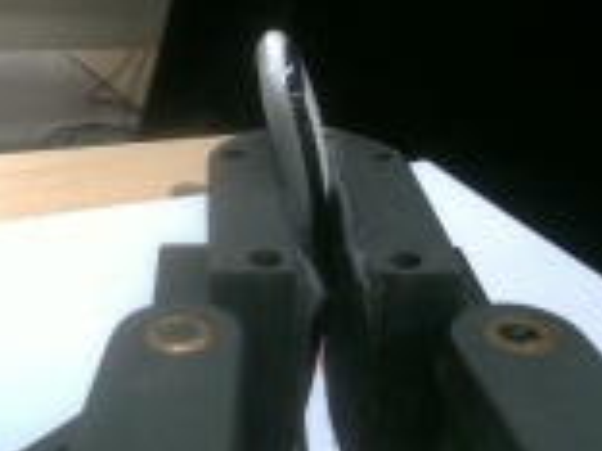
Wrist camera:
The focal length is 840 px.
In this photo, of the surface at x=461, y=163 and the surface at x=245, y=291, the more distant one is the surface at x=461, y=163.
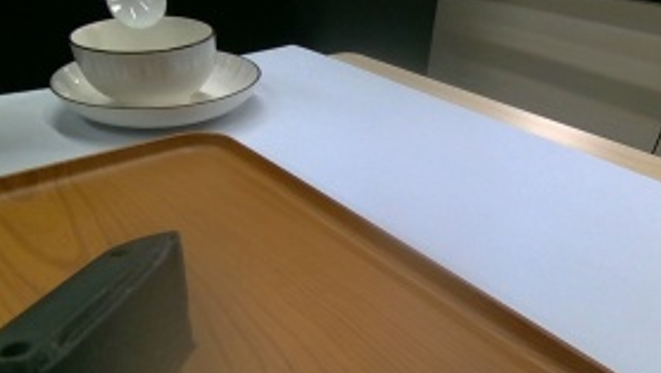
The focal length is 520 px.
In this photo, of the surface at x=136, y=141 and the surface at x=117, y=176, the more distant one is the surface at x=136, y=141.
